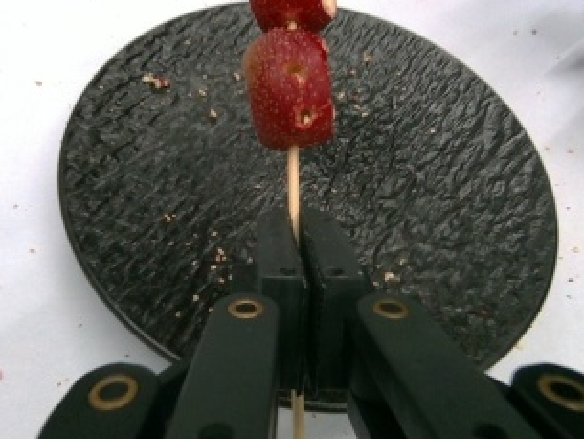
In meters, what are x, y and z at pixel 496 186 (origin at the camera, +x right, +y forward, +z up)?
(0.091, 0.195, 0.015)

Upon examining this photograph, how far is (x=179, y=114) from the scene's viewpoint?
0.19m

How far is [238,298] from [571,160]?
0.23m

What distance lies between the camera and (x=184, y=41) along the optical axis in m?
0.21

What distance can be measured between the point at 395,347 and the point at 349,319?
0.01m

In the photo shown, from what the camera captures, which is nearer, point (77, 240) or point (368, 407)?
point (368, 407)

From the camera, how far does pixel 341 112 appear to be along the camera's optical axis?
21.4 centimetres

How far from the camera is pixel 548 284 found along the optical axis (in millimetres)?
166

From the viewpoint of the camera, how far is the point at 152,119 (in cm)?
18.3

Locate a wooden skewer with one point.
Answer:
(290, 192)

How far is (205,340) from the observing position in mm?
63

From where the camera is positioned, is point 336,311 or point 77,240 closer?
point 336,311

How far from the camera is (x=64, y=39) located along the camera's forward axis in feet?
0.72

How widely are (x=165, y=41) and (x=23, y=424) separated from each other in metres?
0.18

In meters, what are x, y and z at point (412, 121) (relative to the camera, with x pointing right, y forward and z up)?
(0.060, 0.215, 0.049)

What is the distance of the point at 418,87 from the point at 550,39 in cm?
14.0

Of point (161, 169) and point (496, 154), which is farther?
point (496, 154)

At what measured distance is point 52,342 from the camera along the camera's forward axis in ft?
0.47
